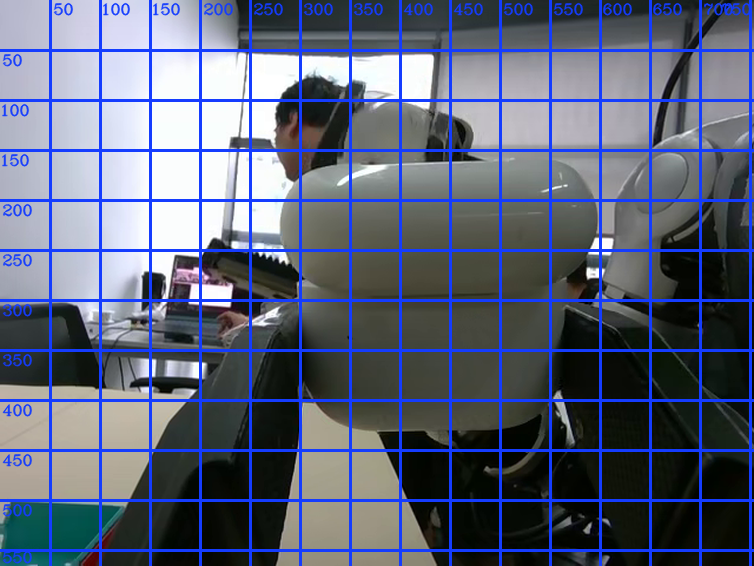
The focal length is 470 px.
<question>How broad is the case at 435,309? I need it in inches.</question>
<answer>around 2.0 inches</answer>
